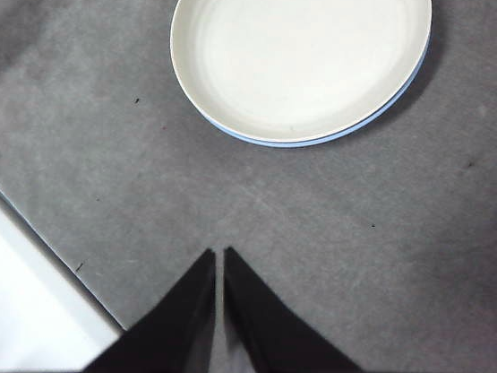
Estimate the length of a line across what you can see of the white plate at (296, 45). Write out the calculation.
True size: about 20.0 cm
Opposite edges: (171, 48), (425, 48)
Apparent size = 425 - 171 = 254 px
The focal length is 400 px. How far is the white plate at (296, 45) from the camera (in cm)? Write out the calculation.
Depth = focal length * true size / apparent size = 400 * 20.0 / 254 = 31.5 cm
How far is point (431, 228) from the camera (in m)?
0.28
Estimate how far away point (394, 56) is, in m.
0.30
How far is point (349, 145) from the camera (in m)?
0.31
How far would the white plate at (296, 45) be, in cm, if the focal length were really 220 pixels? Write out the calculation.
Depth = focal length * true size / apparent size = 220 * 20.0 / 254 = 17.3 cm
